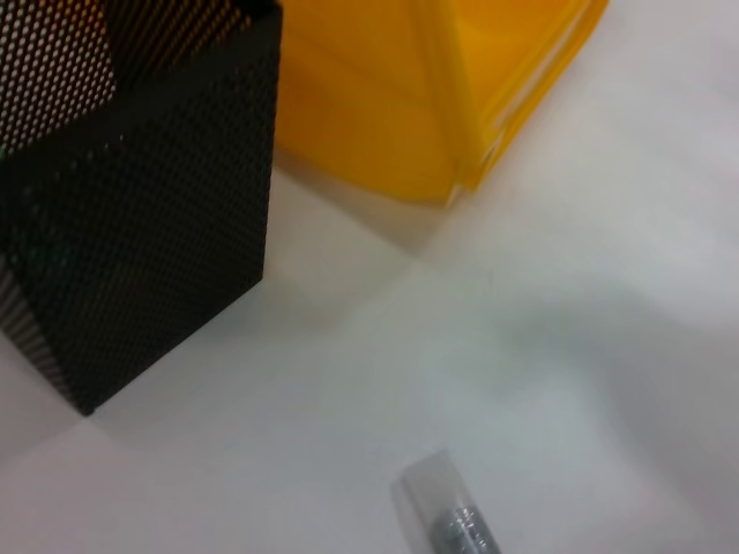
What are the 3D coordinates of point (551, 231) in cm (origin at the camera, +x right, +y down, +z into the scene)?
(7.2, -1.8, 26.9)

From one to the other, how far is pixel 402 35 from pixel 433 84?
0.64 inches

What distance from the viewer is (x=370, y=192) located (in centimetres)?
26.5

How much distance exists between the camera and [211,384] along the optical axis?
0.708ft

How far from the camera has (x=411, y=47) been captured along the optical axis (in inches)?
7.60

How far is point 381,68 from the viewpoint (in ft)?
0.675

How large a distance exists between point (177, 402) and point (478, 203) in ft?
0.439

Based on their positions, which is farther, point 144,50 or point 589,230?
point 589,230

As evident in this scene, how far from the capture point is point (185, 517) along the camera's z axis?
19.5cm

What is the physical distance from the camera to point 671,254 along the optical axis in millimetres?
271

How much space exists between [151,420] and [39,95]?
0.102 m

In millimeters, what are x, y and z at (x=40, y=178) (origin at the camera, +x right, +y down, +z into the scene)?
(-56, -18, 124)

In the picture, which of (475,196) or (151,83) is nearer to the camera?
(151,83)

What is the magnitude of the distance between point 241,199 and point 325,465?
0.082m

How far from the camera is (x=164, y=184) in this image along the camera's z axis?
15.4 centimetres

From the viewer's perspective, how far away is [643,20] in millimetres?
348

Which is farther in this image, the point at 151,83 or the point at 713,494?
the point at 713,494

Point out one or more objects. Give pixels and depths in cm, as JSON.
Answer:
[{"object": "knife", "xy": [446, 518], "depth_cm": 20.5}]
